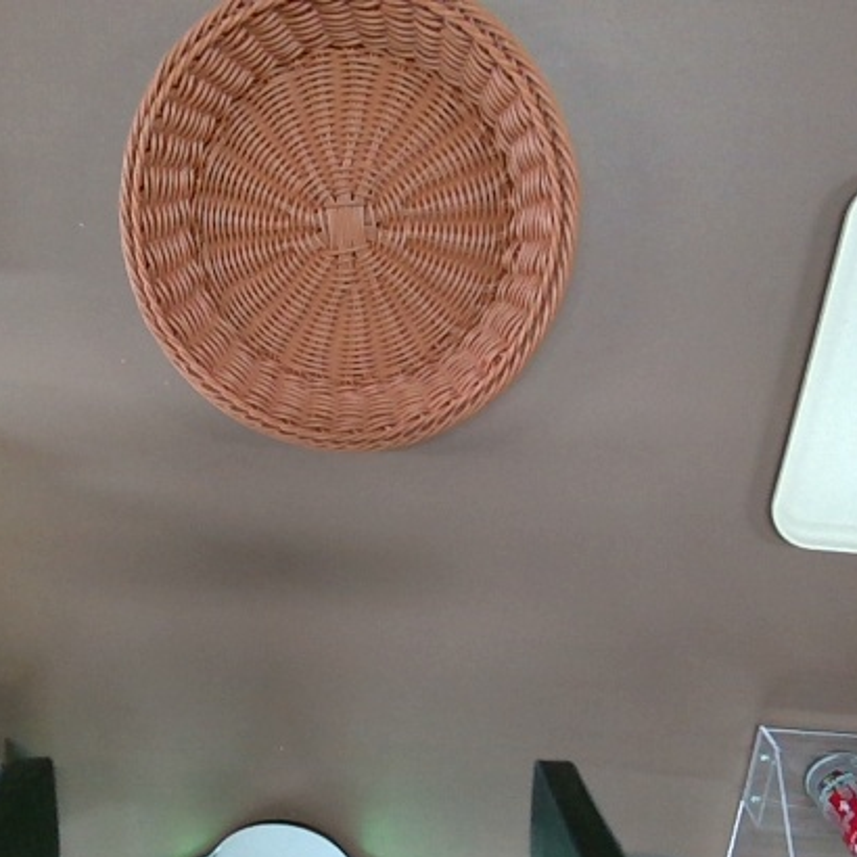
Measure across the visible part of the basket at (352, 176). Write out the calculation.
Actual size ≈ 28.8 cm
Edges: (122, 224), (575, 224)
Apparent size = 575 − 122 = 453 px
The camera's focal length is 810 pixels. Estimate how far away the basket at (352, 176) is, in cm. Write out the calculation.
Distance from the camera = focal length × actual size / apparent size = 810 × 28.8 / 453 = 51.5 cm
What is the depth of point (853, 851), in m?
0.60
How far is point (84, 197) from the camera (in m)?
0.57
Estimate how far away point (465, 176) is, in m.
0.54
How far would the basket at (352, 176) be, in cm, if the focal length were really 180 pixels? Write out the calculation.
Distance from the camera = focal length × actual size / apparent size = 180 × 28.8 / 453 = 11.4 cm
